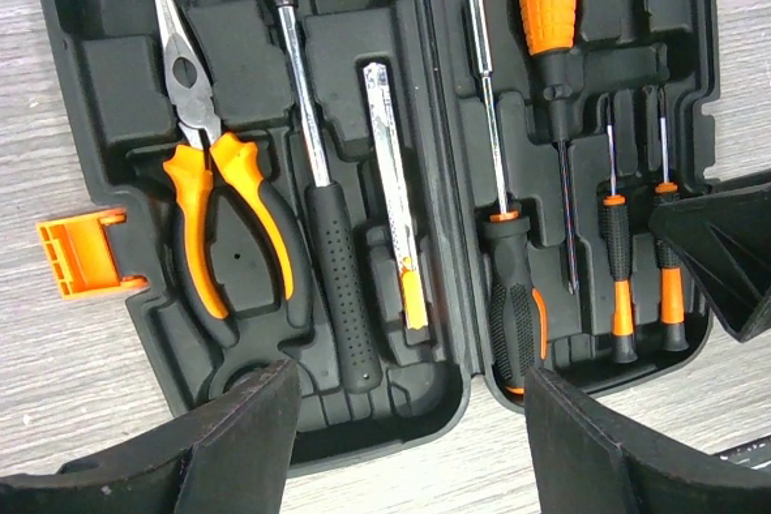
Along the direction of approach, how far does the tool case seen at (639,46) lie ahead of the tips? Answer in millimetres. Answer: approximately 201 millimetres
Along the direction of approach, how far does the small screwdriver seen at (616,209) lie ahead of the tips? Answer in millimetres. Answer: approximately 133 millimetres
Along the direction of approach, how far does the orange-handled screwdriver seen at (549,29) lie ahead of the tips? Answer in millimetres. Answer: approximately 171 millimetres
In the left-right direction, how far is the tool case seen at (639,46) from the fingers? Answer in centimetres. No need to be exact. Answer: 12 centimetres to the right
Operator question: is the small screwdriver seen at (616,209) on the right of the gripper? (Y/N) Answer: Y
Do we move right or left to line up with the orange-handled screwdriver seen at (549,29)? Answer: right
